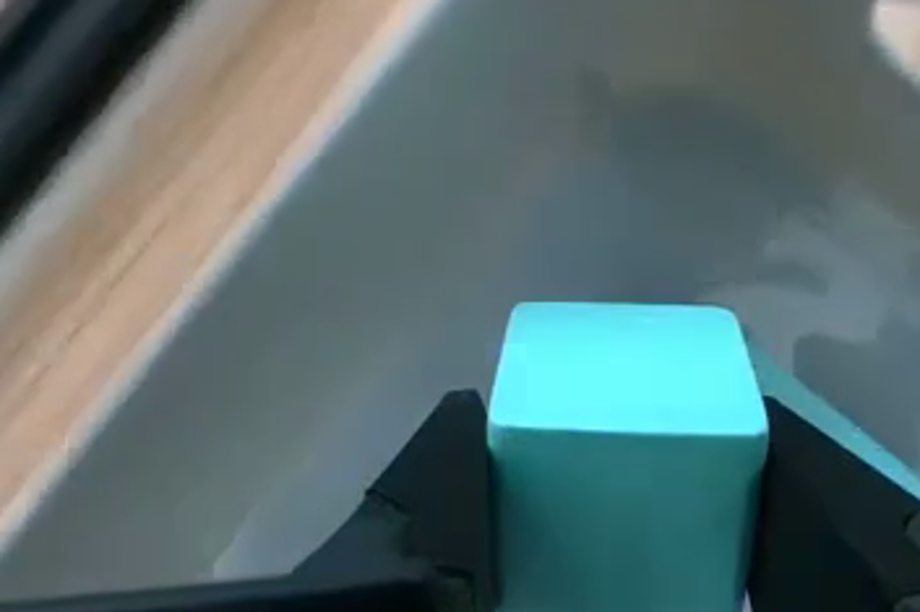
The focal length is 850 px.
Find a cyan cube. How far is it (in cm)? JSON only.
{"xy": [629, 410], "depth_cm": 9.0}
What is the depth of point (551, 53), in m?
0.135
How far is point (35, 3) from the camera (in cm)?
17.0
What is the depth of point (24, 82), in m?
0.172
